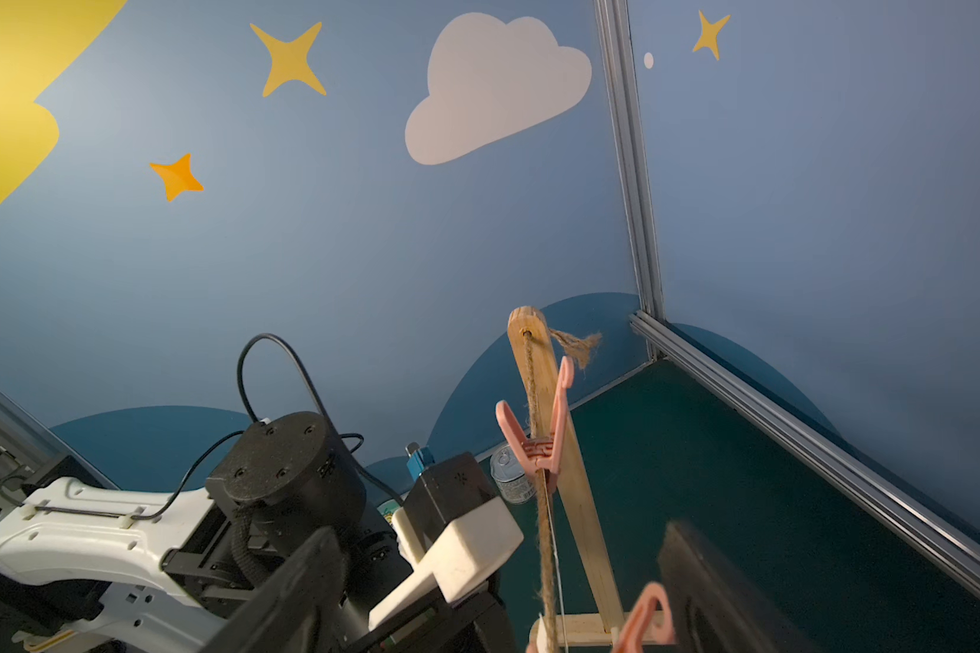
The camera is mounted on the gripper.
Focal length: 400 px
- Looking at this frame, how far are the fingertips from the pink clothespin located at 536,452 (mm)? Just the number.
= 100
